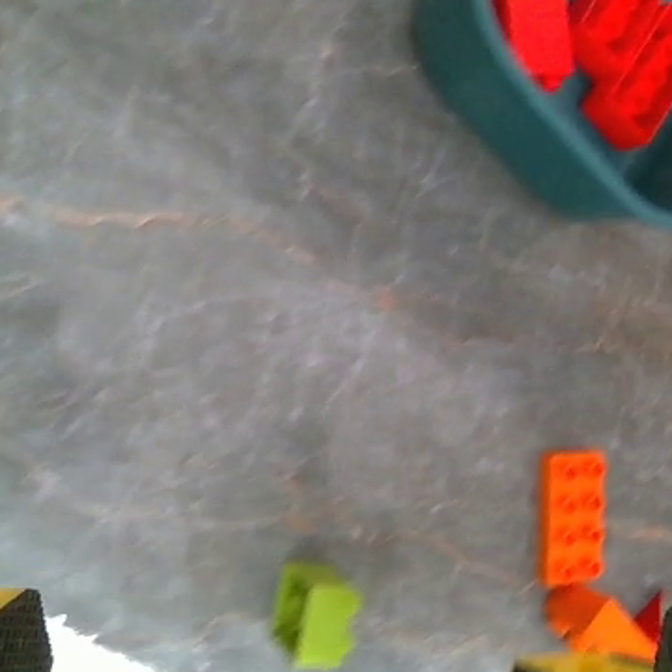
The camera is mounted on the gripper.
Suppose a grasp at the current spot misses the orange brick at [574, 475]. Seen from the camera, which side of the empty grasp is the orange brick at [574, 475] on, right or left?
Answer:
right
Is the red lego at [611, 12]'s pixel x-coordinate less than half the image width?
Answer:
no
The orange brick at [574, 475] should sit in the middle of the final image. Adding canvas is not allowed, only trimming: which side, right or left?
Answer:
left
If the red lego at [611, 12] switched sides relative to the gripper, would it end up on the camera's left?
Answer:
yes
